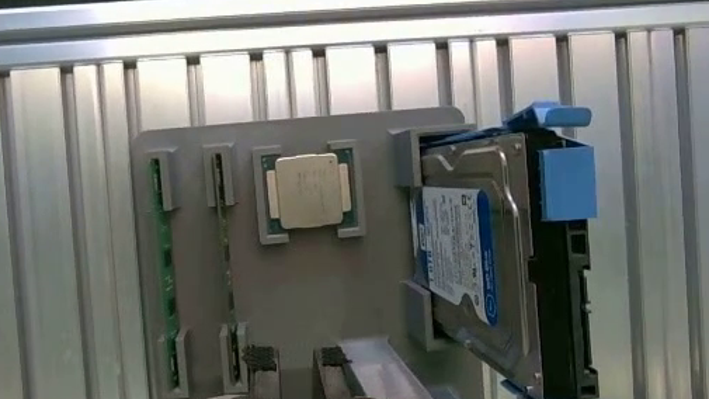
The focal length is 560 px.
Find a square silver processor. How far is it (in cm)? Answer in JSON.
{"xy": [309, 190], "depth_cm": 33.2}
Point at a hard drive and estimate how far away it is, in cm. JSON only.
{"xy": [500, 229], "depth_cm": 22.1}
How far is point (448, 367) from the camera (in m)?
0.352
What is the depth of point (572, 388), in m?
0.202
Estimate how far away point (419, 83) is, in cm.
35.5
